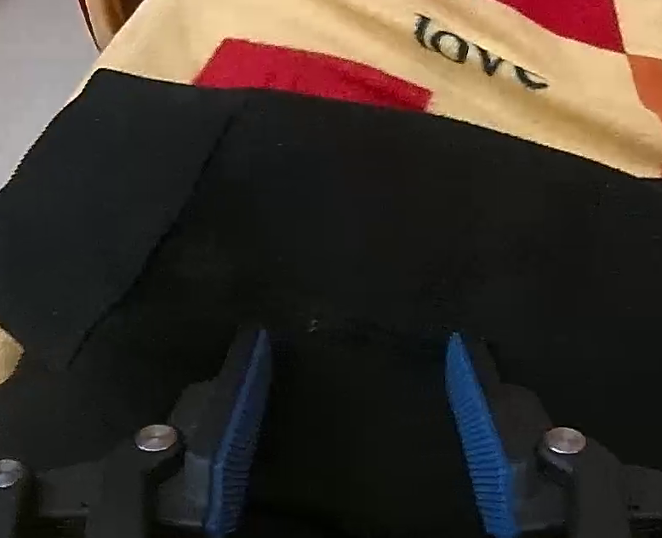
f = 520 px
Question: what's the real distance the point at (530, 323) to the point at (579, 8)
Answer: about 7.1 in

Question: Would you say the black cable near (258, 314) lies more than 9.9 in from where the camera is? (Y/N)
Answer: no black cable visible

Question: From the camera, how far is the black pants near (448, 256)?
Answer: about 5.1 in

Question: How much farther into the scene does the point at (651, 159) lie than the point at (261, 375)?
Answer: about 2.3 in

